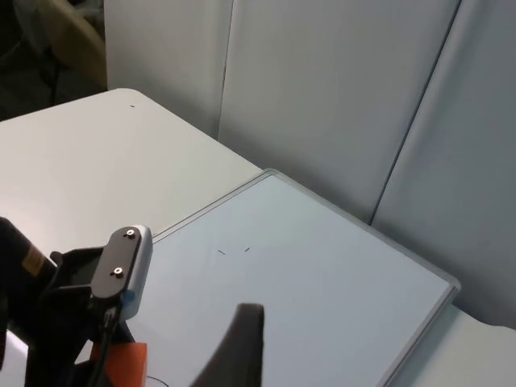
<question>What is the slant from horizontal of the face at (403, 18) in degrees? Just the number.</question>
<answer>89</answer>
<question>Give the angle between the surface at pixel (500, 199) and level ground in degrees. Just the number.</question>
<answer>90</answer>
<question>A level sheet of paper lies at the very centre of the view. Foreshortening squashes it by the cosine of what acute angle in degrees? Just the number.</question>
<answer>53</answer>
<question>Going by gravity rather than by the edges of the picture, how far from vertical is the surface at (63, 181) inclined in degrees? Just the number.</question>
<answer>90</answer>
